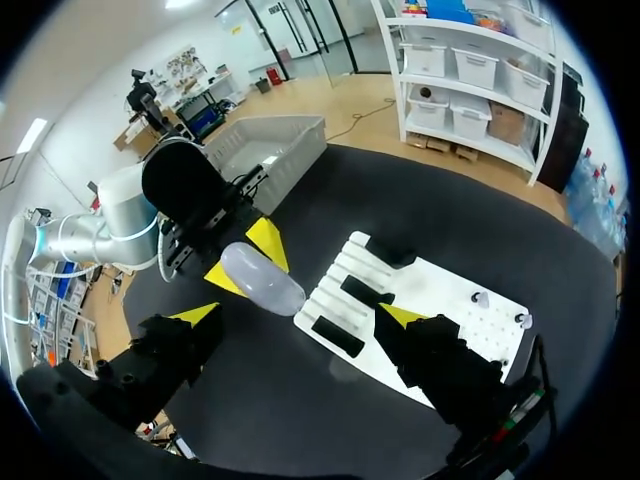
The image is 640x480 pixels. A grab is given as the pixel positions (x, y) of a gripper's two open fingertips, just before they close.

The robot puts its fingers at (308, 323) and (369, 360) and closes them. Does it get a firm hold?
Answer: Yes

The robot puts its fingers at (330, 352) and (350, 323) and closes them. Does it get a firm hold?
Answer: Yes

